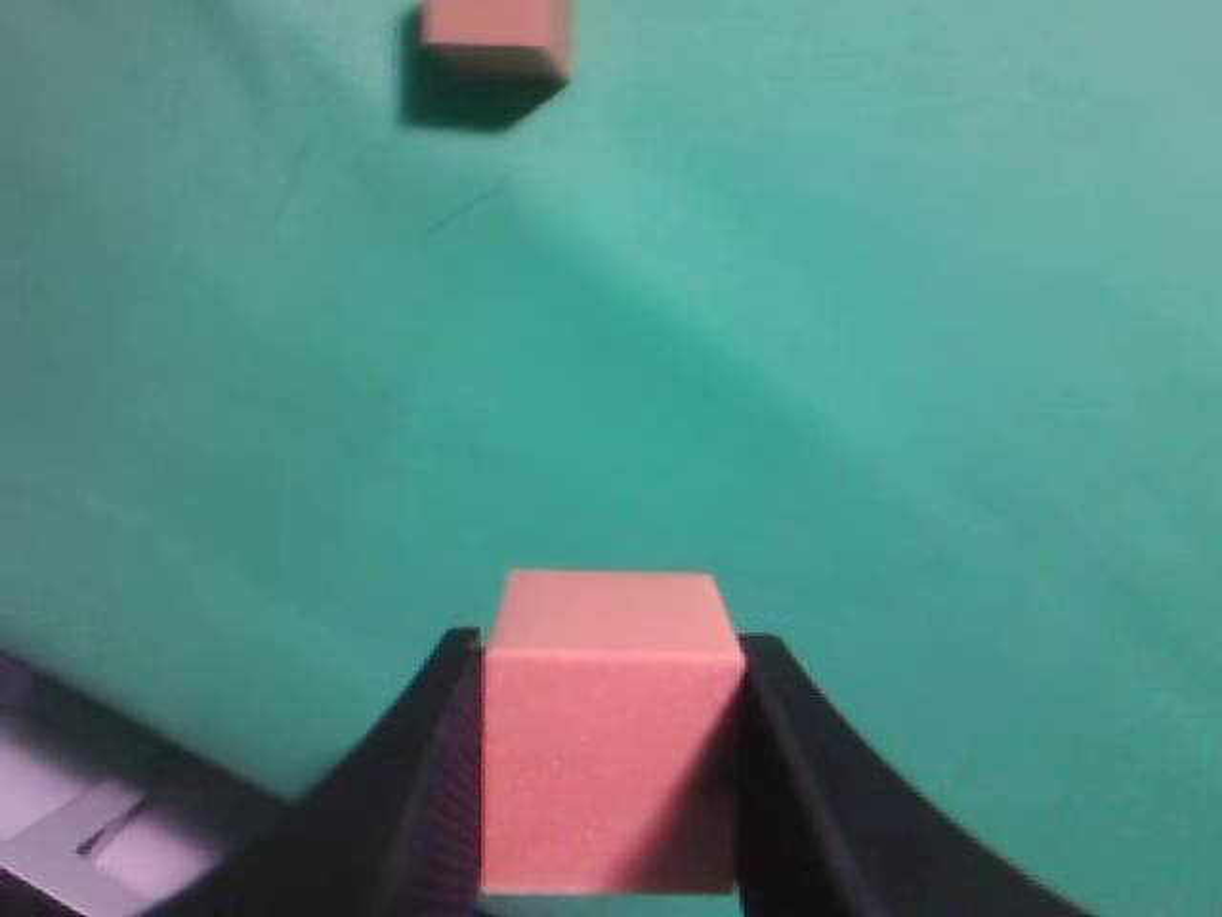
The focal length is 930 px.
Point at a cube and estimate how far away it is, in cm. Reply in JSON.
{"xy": [613, 669], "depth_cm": 10.6}
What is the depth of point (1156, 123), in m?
0.230
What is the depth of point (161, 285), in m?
0.278
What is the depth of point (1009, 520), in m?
0.244
